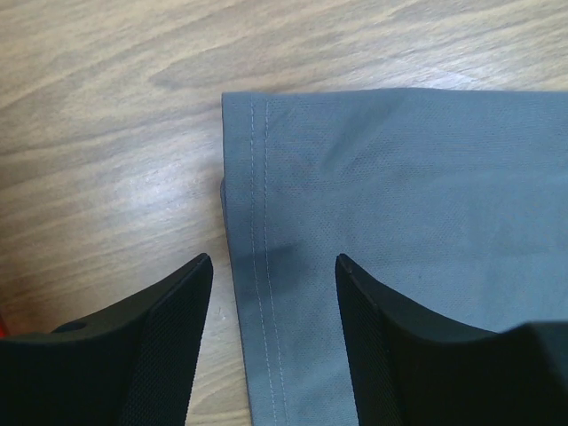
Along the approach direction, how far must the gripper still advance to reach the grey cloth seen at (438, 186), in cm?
approx. 4.2 cm
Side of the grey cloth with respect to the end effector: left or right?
right
